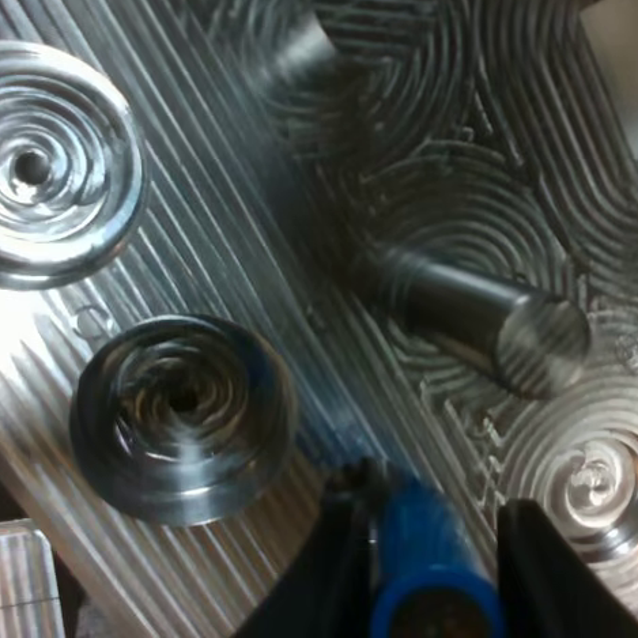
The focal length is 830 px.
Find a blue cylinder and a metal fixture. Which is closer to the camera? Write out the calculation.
Blue cylinder: pixel (437, 589), depth ≈ 9.1 cm
Metal fixture: pixel (182, 421), depth ≈ 16.3 cm
Compare the depths: 9.1 < 16.3
Closer to the camera: blue cylinder
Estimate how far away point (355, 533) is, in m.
0.092
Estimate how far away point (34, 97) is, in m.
0.140
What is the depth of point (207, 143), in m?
0.147
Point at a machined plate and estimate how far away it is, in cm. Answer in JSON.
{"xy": [474, 133], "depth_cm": 16.0}
